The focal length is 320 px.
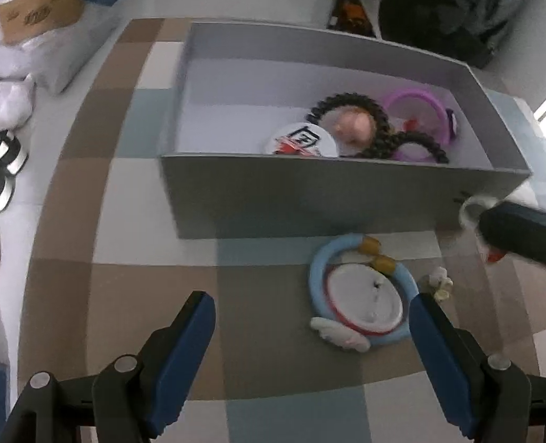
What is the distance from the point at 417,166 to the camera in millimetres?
119

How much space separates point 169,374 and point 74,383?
0.03m

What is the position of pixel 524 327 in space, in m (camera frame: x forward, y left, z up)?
(0.155, -0.161, -0.071)

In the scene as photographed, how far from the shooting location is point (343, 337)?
0.13 metres

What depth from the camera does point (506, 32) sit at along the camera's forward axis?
1.220 ft

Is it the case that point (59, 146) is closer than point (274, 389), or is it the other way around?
point (274, 389)

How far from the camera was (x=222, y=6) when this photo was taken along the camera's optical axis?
1.03 m

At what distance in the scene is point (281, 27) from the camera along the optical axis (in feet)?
0.51

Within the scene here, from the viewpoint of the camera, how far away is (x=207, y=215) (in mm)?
139

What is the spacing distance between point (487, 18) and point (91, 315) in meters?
0.59

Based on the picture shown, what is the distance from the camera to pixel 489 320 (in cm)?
15.6

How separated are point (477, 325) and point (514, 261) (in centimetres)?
6.3

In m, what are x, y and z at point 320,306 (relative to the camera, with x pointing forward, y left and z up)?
(0.143, -0.021, -0.039)

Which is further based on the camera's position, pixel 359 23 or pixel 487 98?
pixel 359 23

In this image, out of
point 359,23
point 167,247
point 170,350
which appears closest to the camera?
point 170,350

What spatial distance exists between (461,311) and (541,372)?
0.276 ft

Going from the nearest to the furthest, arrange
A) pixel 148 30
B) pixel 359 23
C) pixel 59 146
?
pixel 148 30, pixel 59 146, pixel 359 23

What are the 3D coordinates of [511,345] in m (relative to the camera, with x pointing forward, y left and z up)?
(0.149, -0.144, -0.078)

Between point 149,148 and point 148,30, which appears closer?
point 149,148

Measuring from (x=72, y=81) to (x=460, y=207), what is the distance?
1.01 m

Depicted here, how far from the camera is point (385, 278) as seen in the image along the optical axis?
160 millimetres

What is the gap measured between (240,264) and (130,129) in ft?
0.36

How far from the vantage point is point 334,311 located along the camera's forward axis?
5.46 inches
